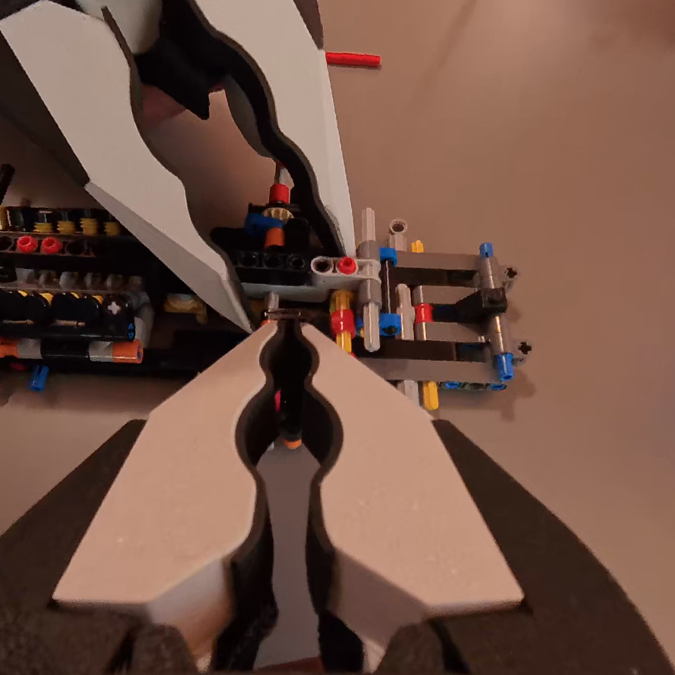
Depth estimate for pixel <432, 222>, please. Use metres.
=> Approx. 0.223 metres.
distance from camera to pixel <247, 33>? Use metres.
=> Approx. 0.140 metres.
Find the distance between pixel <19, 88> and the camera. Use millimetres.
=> Approx. 122 millimetres.
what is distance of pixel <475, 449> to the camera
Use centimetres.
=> Approx. 9.0 centimetres.
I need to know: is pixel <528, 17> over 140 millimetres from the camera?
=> Yes.
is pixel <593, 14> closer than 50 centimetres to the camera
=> Yes.
